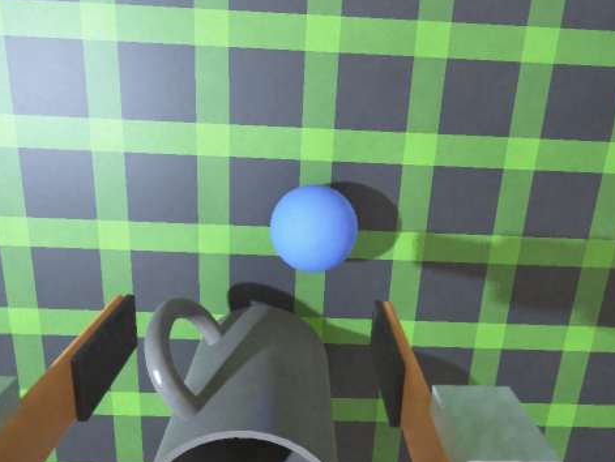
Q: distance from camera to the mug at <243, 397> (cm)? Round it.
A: Approx. 19 centimeters.
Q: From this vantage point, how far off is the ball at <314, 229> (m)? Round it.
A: Approx. 0.21 meters.
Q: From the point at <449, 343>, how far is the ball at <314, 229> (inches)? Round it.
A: Approx. 5 inches.
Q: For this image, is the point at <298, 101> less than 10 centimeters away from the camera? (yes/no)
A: No.
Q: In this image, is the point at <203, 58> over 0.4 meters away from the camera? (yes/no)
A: No.
